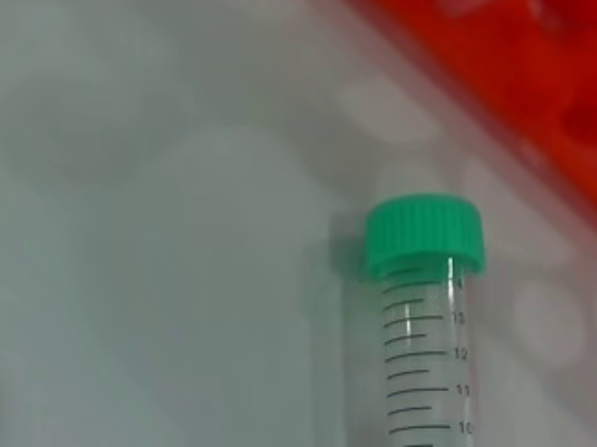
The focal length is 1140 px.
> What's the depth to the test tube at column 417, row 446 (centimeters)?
Roughly 20.2 centimetres
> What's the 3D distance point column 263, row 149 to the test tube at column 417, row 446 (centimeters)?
Roughly 6.1 centimetres
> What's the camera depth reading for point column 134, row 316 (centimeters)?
Roughly 19.6 centimetres
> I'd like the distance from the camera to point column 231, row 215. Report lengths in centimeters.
Roughly 21.0 centimetres
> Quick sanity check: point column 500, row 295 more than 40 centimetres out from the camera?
Nope
